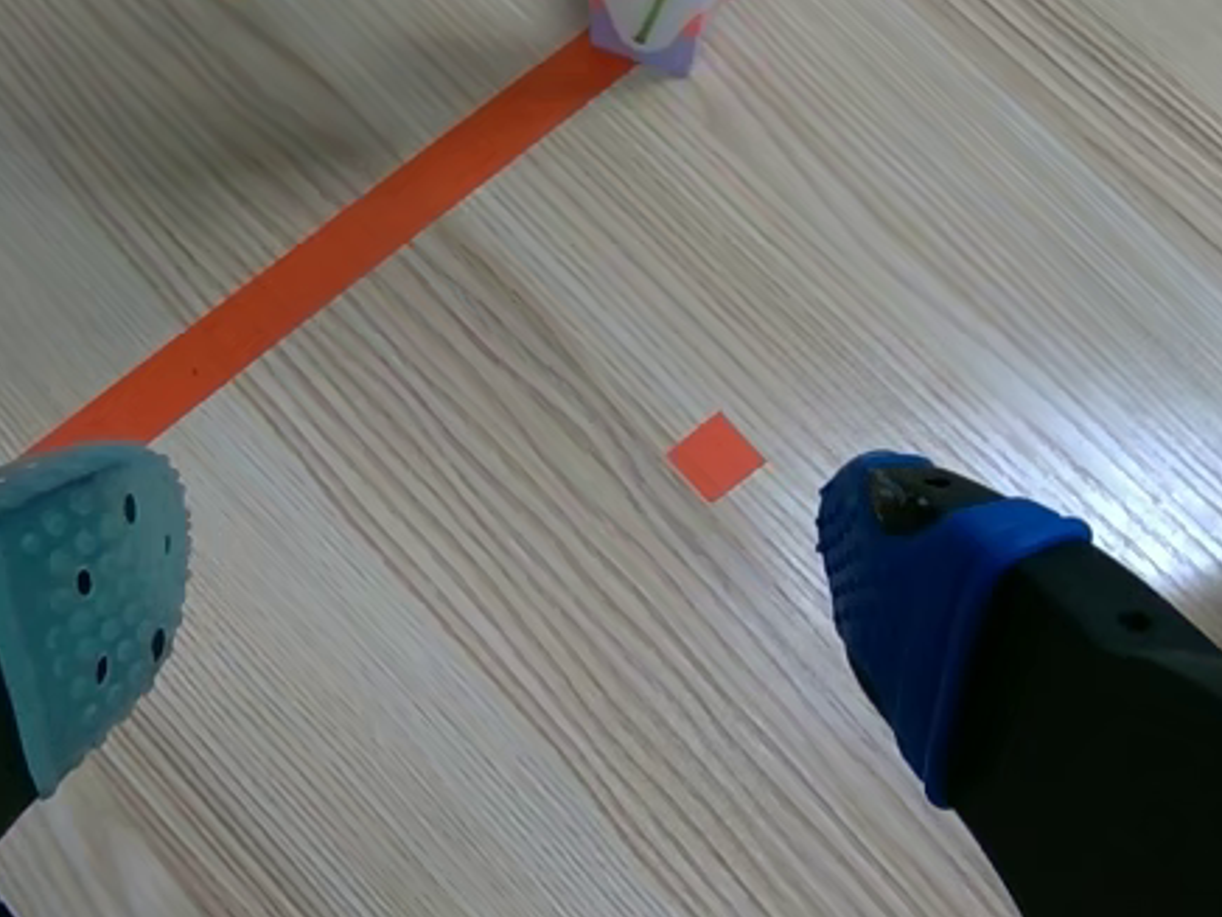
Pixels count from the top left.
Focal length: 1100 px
How wide does the hand have to open to take the small orange square?
A) 10mm
B) 21mm
Answer: B
